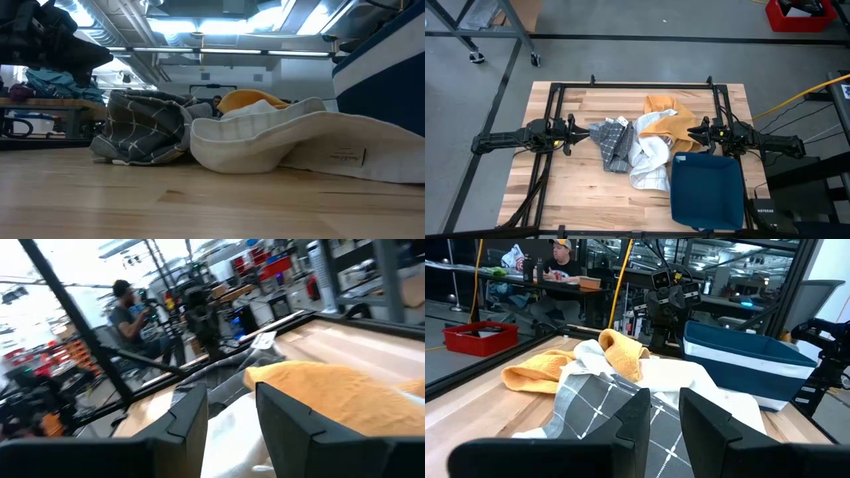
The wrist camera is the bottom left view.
How far must the arm move sideways so the gripper is aligned with the orange towel at [333, 388]? Report lengths in m. Roughly is fine. -> 0.10 to the right
How far forward is the orange towel at [333, 388], measured from the fingertips along where the gripper points? Report lengths in m. Roughly is fine. Digits only. -> 0.08
